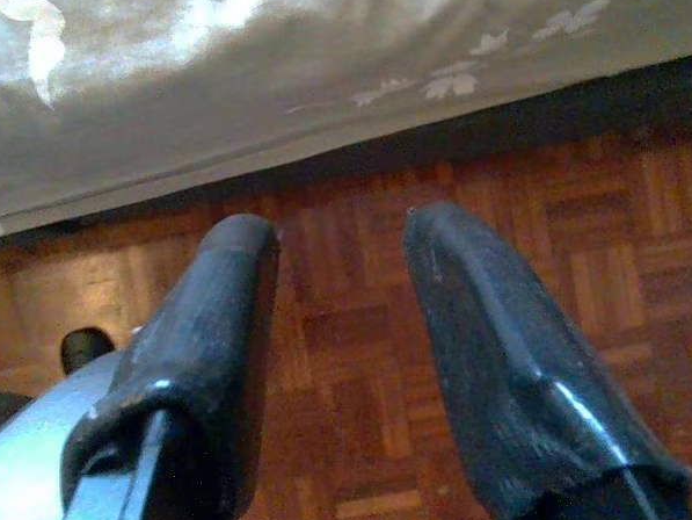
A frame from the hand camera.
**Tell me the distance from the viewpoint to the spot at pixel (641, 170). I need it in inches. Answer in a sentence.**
The spot at pixel (641, 170) lies at roughly 27.7 inches from the camera.

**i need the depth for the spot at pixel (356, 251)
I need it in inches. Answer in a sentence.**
As far as I can tell, the spot at pixel (356, 251) is 27.1 inches from the camera.

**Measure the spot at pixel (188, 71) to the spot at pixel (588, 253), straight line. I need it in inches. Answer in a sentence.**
Measured point to point, the spot at pixel (188, 71) and the spot at pixel (588, 253) are 25.3 inches apart.

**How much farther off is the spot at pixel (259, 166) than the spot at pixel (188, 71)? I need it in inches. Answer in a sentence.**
The spot at pixel (259, 166) is farther from the camera than the spot at pixel (188, 71) by 7.0 inches.

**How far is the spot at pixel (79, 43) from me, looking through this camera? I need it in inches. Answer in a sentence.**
Along the camera's viewing axis, the spot at pixel (79, 43) is 10.7 inches out.

